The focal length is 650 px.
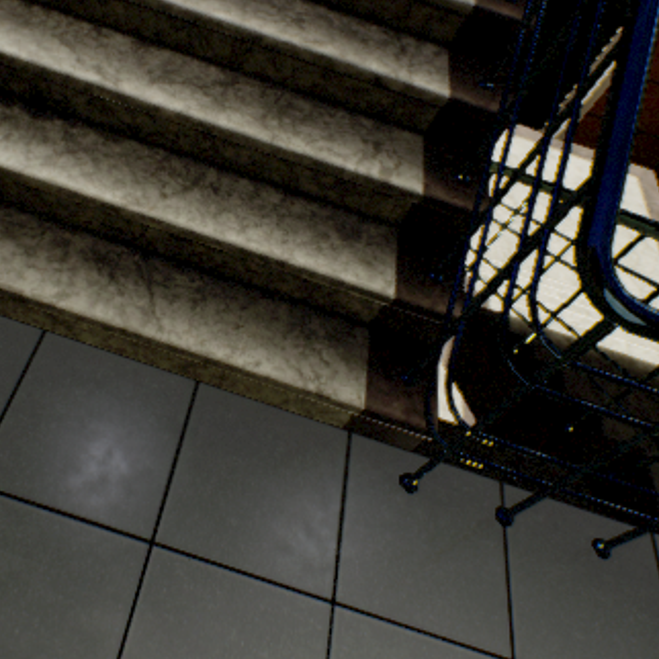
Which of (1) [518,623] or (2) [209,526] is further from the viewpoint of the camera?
(1) [518,623]

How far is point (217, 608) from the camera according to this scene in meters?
1.73

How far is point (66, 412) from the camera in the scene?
71.8 inches

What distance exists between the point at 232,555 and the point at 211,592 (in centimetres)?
11

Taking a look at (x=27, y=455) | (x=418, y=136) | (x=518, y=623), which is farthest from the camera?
(x=418, y=136)

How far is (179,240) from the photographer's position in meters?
1.96

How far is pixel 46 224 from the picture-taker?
192cm

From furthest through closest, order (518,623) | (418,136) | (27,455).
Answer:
(418,136) > (518,623) > (27,455)

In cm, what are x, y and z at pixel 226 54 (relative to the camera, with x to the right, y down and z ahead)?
(-35, -92, 206)

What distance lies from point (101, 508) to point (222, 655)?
460 mm

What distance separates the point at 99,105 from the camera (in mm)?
1922

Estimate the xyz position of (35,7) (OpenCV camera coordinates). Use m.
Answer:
(-0.98, -1.08, 1.93)

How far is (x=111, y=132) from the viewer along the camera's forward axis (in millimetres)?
1991

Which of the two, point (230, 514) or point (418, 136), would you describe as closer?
point (230, 514)

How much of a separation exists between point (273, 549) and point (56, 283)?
963mm

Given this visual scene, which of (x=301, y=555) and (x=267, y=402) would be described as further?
(x=267, y=402)

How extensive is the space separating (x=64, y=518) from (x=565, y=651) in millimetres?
1396

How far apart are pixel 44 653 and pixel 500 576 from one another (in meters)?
1.26

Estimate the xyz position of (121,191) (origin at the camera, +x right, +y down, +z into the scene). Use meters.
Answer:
(-0.64, -0.42, 1.87)

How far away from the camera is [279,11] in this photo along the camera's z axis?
2.08m

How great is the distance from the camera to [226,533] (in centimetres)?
183

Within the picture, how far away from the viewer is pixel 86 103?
192cm

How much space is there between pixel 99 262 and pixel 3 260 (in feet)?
0.93
